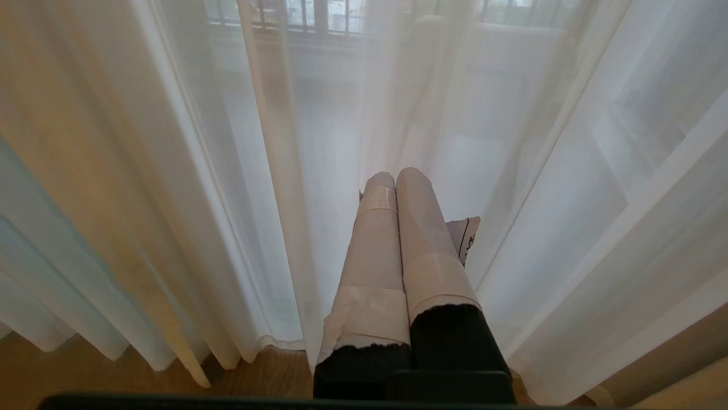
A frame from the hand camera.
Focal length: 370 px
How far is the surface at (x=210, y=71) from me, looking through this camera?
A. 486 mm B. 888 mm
A

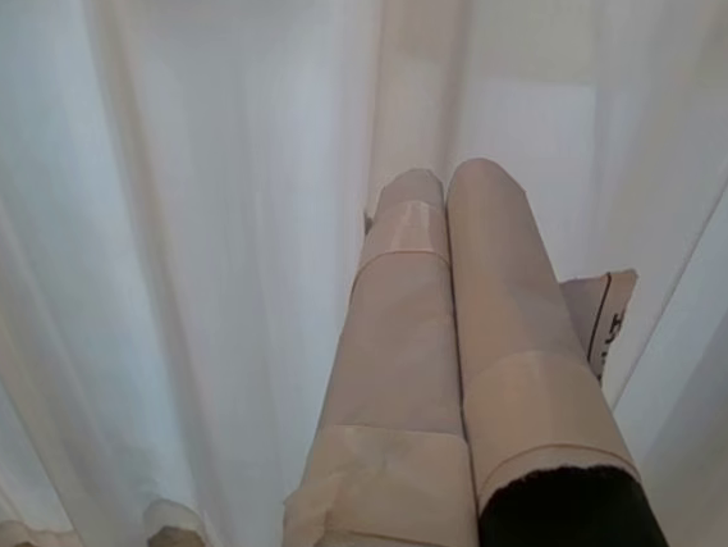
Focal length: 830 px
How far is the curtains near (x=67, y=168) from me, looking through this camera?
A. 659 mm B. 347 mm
A

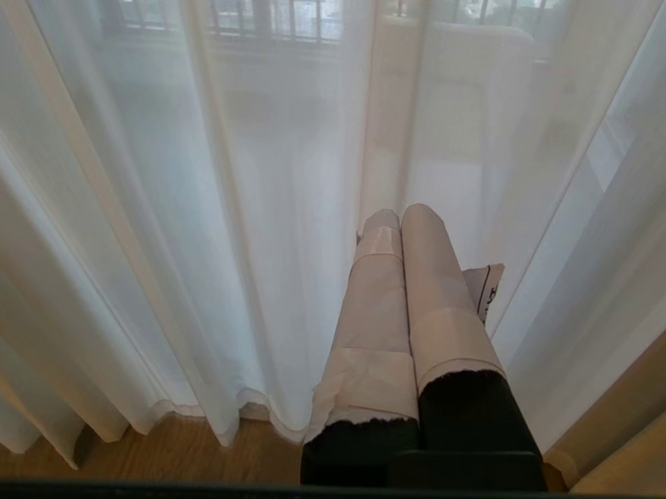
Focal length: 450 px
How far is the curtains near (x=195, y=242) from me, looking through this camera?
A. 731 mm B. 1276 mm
A

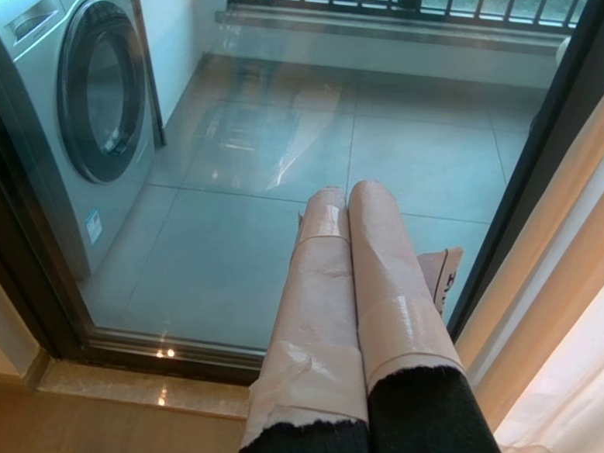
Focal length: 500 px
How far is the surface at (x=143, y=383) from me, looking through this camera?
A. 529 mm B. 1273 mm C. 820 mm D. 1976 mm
B

